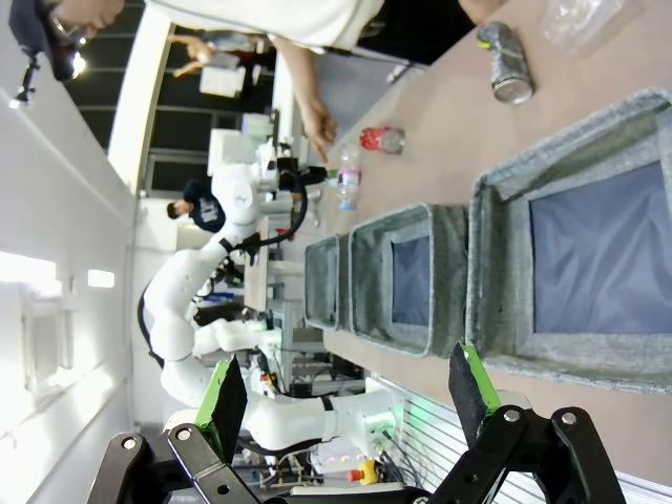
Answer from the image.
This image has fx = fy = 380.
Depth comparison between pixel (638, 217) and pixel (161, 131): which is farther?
Pixel (161, 131).
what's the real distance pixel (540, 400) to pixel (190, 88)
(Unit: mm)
5888 mm.
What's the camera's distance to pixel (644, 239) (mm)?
270 mm.
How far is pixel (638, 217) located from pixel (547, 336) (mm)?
170 mm.
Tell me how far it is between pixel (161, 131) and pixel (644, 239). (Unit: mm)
5982 mm.
